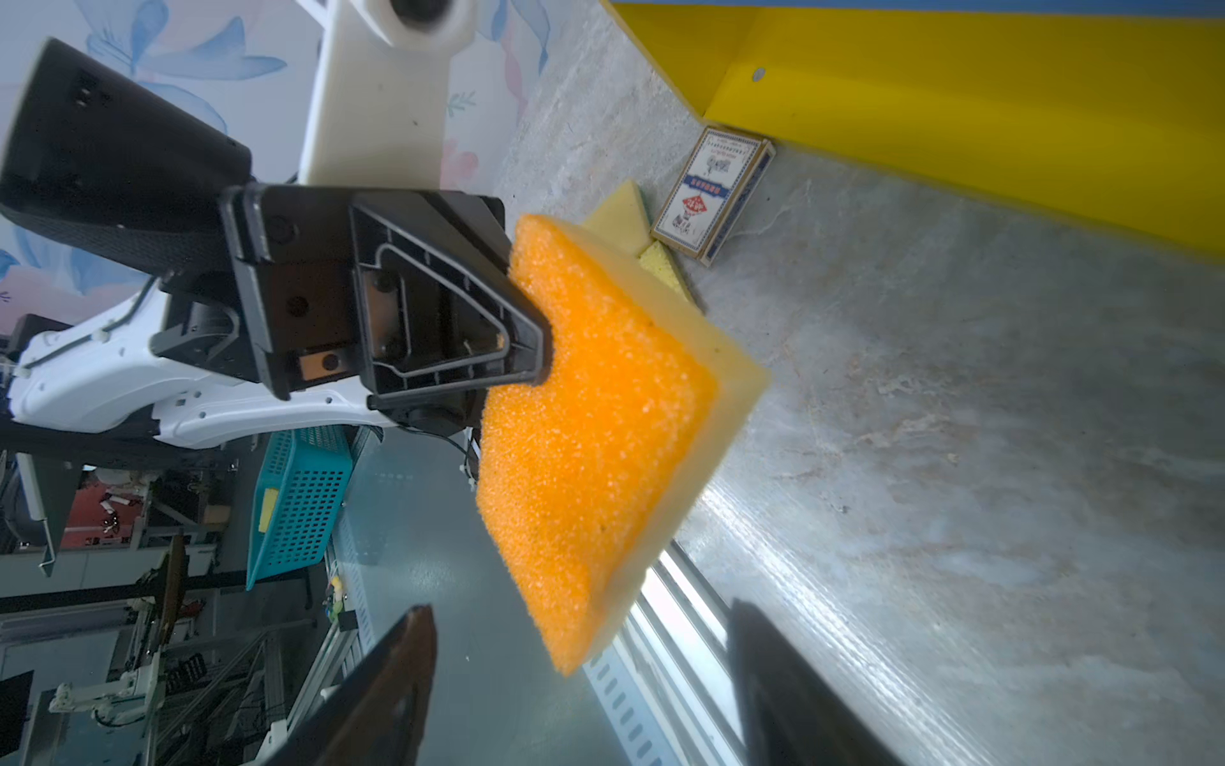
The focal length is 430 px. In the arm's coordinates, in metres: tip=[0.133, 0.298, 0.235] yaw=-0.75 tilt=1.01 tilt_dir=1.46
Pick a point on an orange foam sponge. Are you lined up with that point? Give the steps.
Orange foam sponge: pixel (601, 445)
Going straight down, the gripper lands at: (636, 611)
Gap right in the image ≈ 0.008 m (as if seen from straight overhead; perspective puts the point's pixel left of the landing spot)
Gap up in the image ≈ 0.037 m
Image right, in the arm's axes = (cos(yaw), sin(yaw)) = (cos(-0.75), sin(-0.75)) = (0.732, -0.682)
Image up, in the arm's axes = (-sin(yaw), cos(yaw)) = (0.682, 0.732)
Move = gap right · image right + gap up · image up = 0.008 · (0.732, -0.682) + 0.037 · (0.682, 0.732) = (0.031, 0.022) m
New position = tip + move = (0.133, 0.298) + (0.031, 0.022) = (0.164, 0.320) m
Length of the move = √(0.031² + 0.022²) = 0.038 m
Lined up (within 0.02 m)? 0.038 ≥ 0.02, so no
